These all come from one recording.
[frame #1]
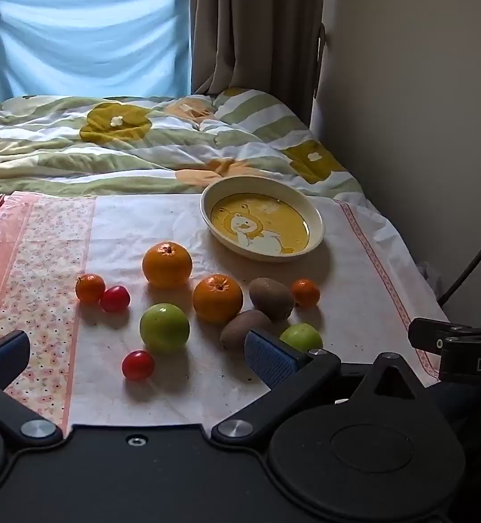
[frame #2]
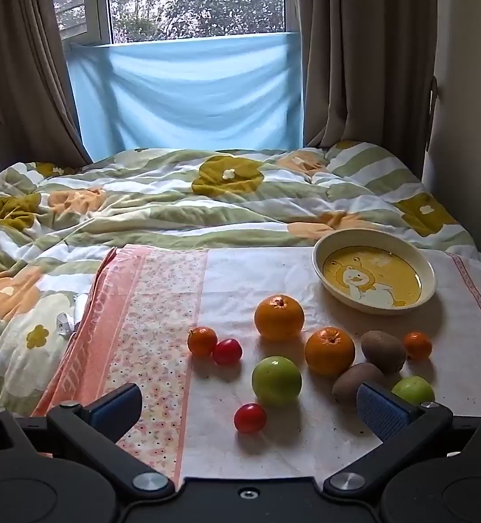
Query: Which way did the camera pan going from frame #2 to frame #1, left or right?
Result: right
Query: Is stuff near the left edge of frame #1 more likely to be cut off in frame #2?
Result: no
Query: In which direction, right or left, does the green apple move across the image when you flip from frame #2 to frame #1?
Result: left
